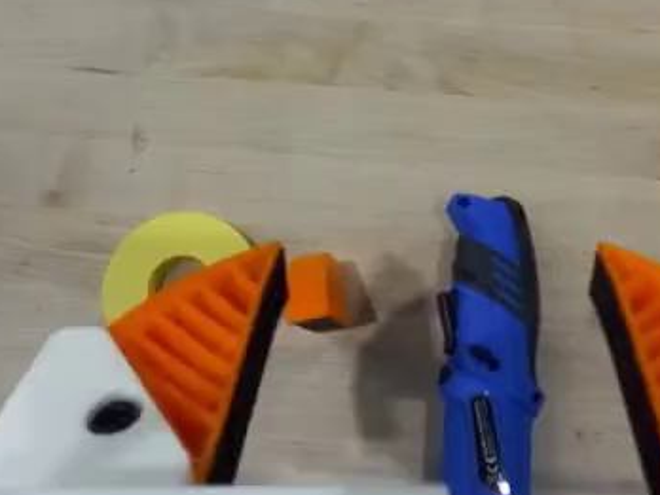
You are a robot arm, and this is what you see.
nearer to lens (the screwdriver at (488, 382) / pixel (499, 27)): the screwdriver at (488, 382)
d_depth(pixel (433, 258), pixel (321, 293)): 0.073 m
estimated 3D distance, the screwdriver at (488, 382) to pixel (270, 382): 0.128 m
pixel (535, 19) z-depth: 0.422 m
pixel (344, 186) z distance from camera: 0.421 m
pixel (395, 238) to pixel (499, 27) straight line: 0.151 m
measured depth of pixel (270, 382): 0.407 m
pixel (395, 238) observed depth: 0.411 m
